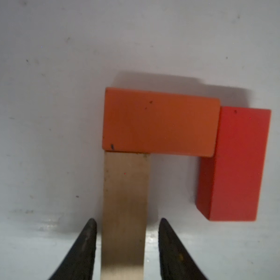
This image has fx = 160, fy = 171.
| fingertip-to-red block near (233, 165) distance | 3 in |
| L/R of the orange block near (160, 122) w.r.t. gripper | right |
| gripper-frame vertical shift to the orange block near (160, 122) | 2 in up |
